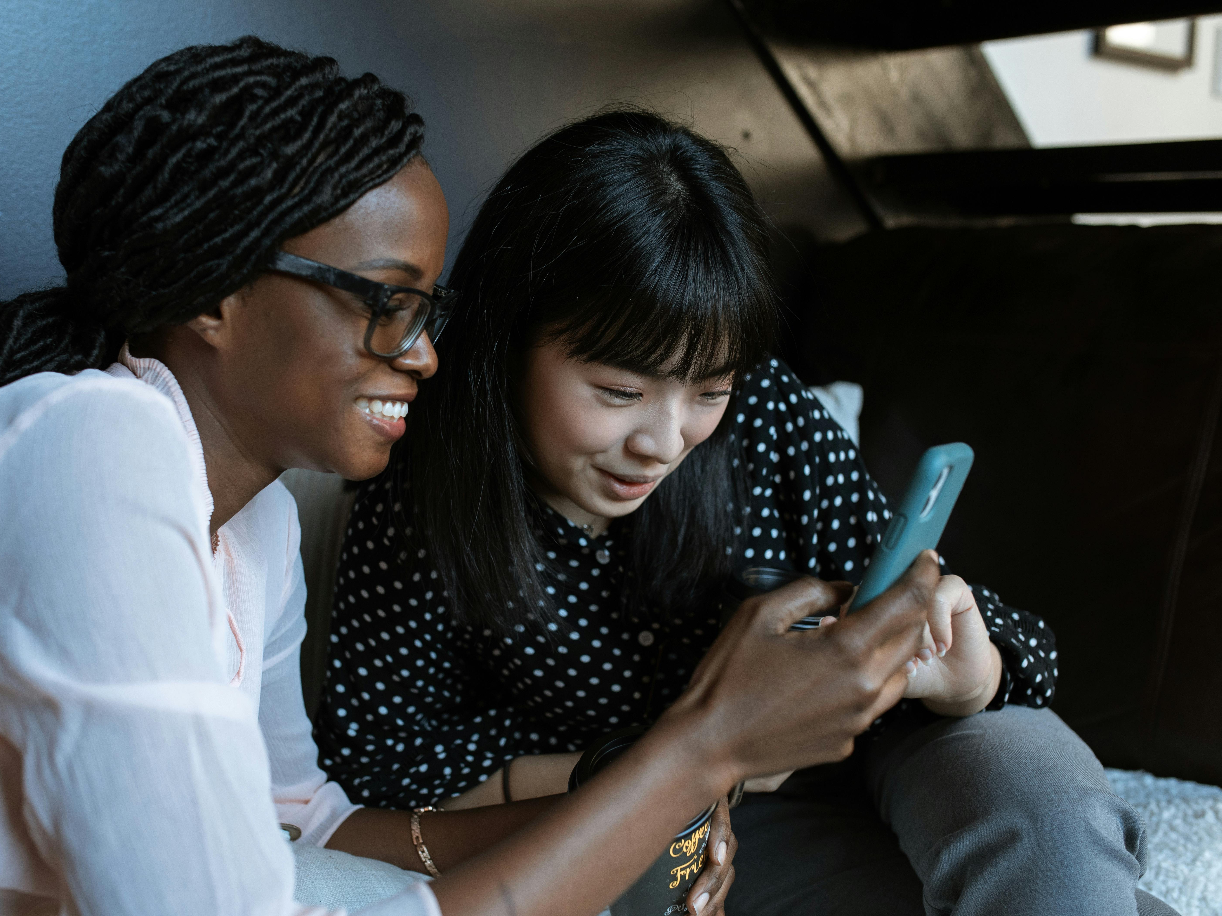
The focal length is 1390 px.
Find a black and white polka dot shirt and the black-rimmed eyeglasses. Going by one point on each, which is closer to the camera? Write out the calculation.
Black and white polka dot shirt: at (595, 650), depth: about 129.5 cm
Black-rimmed eyeglasses: at (381, 303), depth: about 96.1 cm
Compare the depths: 96.1 < 129.5
Closer to the camera: black-rimmed eyeglasses
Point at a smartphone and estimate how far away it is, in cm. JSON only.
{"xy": [917, 518], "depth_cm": 90.0}
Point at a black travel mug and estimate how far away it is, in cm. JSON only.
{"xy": [666, 872], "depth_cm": 99.8}
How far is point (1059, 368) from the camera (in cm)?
155.7
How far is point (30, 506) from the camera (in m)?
0.814
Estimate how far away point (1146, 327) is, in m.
1.508
